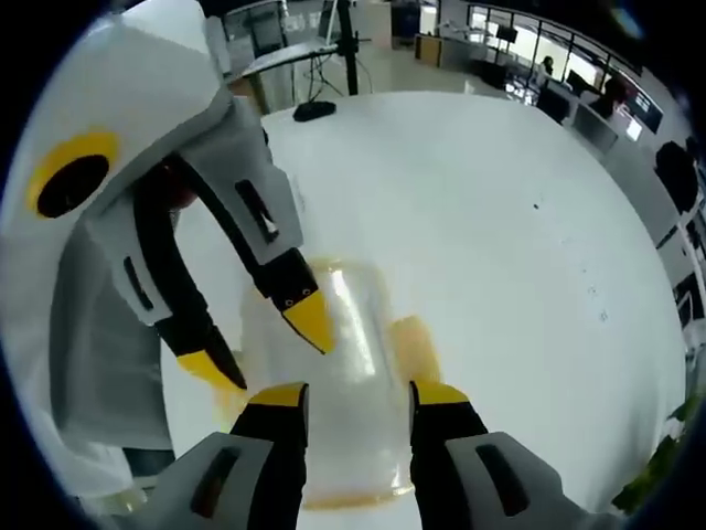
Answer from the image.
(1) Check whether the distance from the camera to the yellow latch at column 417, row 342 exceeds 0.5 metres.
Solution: no
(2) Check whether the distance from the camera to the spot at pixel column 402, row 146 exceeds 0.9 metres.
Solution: no
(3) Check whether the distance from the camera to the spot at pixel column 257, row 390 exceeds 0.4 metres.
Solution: no
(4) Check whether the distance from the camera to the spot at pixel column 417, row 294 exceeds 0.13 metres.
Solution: yes
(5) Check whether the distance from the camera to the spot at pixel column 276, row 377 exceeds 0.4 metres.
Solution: no
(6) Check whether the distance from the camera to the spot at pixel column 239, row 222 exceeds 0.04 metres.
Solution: yes
